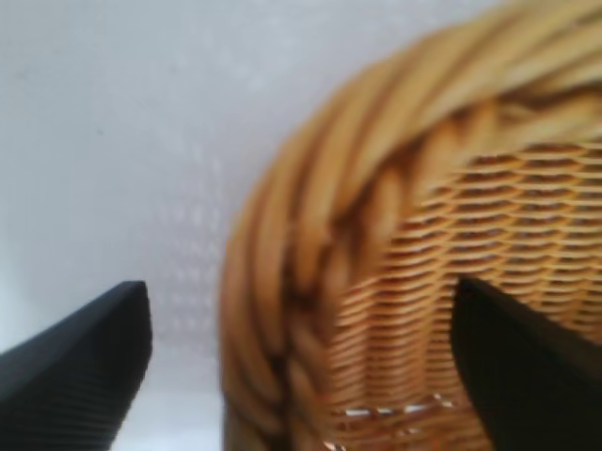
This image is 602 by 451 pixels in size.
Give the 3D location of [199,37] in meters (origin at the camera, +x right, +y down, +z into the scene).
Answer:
(-0.030, -0.050, 0.139)

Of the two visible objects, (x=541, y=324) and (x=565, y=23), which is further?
(x=565, y=23)

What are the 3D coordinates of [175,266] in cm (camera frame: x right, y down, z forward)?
(-4.5, 1.8, 16.7)

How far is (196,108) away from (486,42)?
87 millimetres

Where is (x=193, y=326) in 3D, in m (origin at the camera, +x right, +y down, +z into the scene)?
(-0.042, 0.042, 0.179)

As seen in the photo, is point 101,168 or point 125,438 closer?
point 101,168

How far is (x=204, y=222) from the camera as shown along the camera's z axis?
16.3 centimetres

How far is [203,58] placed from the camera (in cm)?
14.2

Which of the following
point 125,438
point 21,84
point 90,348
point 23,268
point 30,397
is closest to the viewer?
point 30,397

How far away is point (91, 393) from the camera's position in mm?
93

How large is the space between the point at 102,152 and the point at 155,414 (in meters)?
0.108

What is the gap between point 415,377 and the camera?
0.615ft

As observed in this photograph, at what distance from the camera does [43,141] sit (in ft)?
0.461

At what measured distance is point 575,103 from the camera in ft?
0.501

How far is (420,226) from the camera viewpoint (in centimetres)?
15.7

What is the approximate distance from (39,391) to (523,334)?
83mm

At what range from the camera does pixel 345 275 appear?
16.0 centimetres

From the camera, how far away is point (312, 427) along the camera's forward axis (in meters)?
0.188

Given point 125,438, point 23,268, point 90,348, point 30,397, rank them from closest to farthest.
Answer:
point 30,397, point 90,348, point 23,268, point 125,438

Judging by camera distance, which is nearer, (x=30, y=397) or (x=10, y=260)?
(x=30, y=397)

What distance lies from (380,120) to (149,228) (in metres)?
0.082

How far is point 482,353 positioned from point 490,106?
0.250ft
